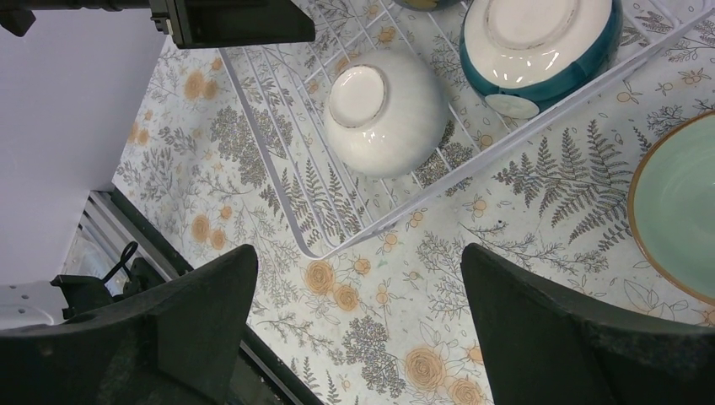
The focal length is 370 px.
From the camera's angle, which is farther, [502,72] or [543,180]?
[543,180]

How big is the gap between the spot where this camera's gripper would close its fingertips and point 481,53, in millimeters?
191

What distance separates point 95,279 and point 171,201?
0.493 feet

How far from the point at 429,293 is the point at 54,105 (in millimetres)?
646

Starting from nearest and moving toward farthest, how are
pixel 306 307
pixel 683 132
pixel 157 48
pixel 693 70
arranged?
pixel 683 132, pixel 693 70, pixel 306 307, pixel 157 48

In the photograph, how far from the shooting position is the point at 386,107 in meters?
0.29

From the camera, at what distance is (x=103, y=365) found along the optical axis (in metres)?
0.06

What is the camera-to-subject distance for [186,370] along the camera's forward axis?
0.09 m

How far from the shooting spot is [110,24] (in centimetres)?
57.9

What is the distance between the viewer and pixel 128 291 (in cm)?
55.2

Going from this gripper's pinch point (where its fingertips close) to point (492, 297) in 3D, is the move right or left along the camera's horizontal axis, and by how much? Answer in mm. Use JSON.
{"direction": "right", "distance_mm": 42}

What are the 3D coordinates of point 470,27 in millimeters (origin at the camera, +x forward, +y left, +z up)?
(261, -79, 129)

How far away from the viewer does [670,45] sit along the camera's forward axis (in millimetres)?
275

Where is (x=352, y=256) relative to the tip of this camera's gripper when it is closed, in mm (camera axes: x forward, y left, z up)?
(246, 8, -36)

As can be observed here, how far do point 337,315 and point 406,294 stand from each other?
8.6cm

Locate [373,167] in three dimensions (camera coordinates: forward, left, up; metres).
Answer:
(0.323, -0.011, 0.035)

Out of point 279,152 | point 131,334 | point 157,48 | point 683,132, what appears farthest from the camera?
point 157,48

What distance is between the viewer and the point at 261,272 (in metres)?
0.46

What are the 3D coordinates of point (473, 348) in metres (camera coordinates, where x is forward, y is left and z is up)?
(0.327, -0.101, -0.128)

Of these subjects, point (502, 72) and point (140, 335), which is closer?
point (140, 335)

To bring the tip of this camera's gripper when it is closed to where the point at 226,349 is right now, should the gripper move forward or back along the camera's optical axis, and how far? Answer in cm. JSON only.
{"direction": "back", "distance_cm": 3.4}

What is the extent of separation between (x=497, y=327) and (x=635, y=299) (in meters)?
0.23

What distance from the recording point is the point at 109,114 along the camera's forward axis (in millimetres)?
641

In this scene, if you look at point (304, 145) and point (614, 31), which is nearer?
point (614, 31)

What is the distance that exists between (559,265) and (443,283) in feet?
0.33

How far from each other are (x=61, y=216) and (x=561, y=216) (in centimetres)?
80.3

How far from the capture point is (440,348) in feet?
1.12
